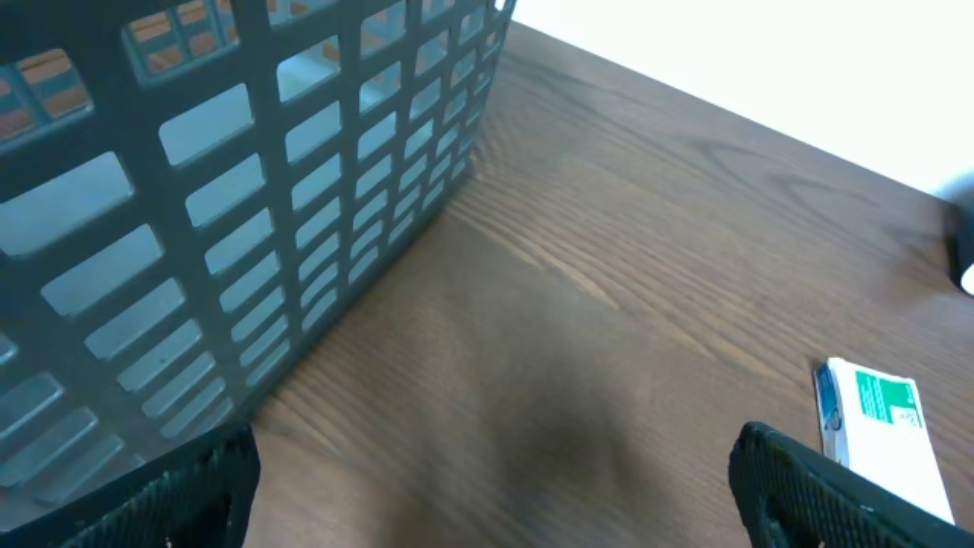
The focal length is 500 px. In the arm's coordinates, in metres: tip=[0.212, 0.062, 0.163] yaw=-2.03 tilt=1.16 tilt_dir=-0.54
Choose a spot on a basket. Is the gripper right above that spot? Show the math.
Basket: pixel (238, 134)
Spot straight below the gripper: below the image
Error right in the image ≈ -0.069 m
Error up in the image ≈ 0.079 m
Image right, in the arm's axes = (cos(yaw), sin(yaw)) = (cos(-2.03), sin(-2.03)) = (-0.443, -0.896)
Image up, in the arm's axes = (-sin(yaw), cos(yaw)) = (0.896, -0.443)
Move = error right × image right + error up × image up = -0.069 × (-0.443, -0.896) + 0.079 × (0.896, -0.443) = (0.101, 0.027) m
Target = tip + move = (0.212, 0.062) + (0.101, 0.027) = (0.313, 0.089) m
Distance to move = √(0.101² + 0.027²) = 0.105 m
Lined up (within 0.02 m)? 0.105 ≥ 0.02, so no
